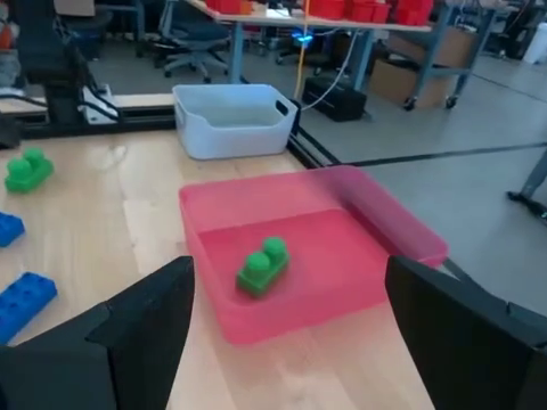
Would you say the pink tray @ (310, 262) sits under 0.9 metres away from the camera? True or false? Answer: True.
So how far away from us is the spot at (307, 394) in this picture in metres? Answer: 0.3 metres.
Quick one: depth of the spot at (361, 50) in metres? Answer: 2.9 metres.
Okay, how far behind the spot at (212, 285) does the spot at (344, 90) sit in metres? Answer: 2.5 metres.
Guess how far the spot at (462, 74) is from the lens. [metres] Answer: 3.3 metres.
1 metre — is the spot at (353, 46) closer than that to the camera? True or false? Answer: False.
